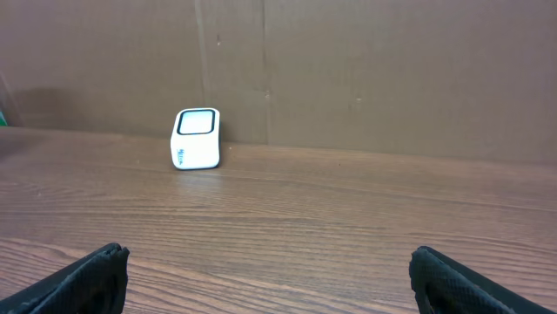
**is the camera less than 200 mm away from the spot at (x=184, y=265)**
no

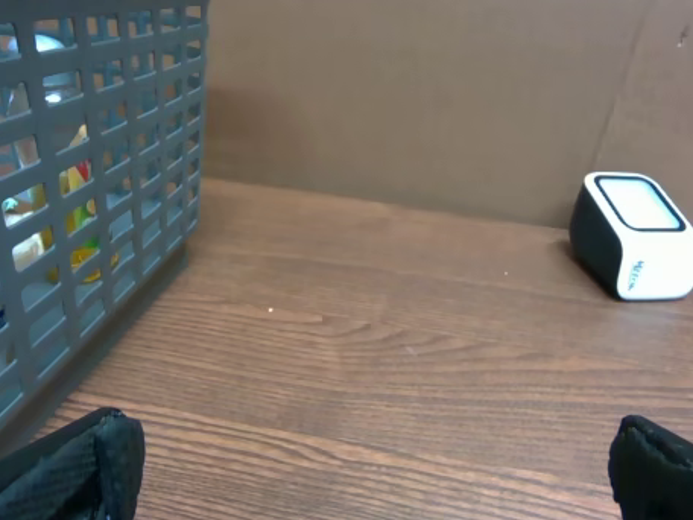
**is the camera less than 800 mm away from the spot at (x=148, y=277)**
yes

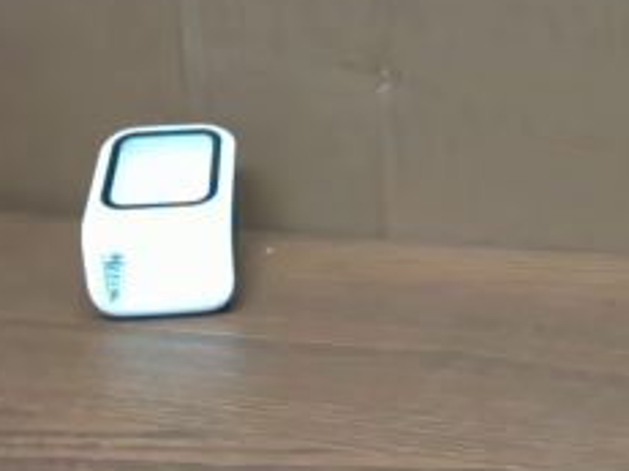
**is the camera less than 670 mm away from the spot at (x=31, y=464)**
yes

